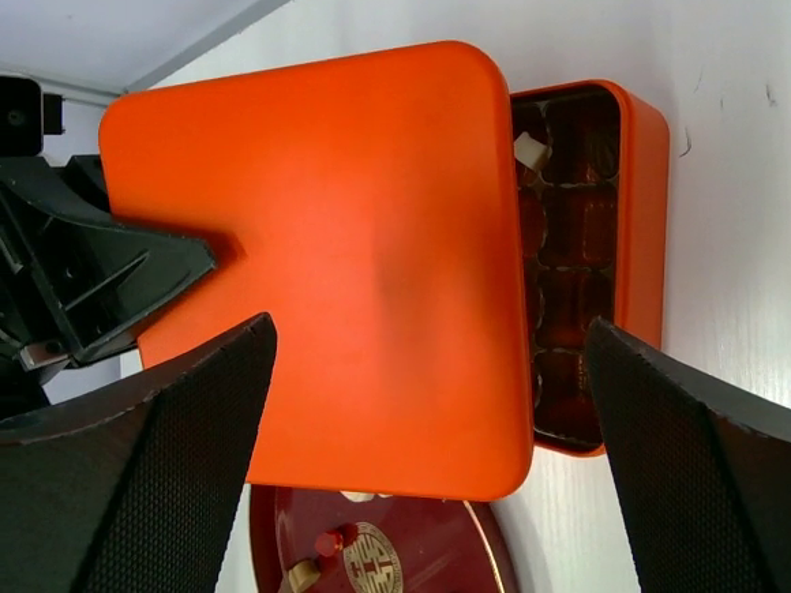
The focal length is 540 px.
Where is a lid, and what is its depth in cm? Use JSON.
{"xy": [347, 184], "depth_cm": 20.3}
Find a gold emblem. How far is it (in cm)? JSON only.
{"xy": [371, 558], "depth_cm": 43.3}
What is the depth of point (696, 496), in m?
0.085
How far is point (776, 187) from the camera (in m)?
0.252
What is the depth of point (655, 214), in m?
0.270
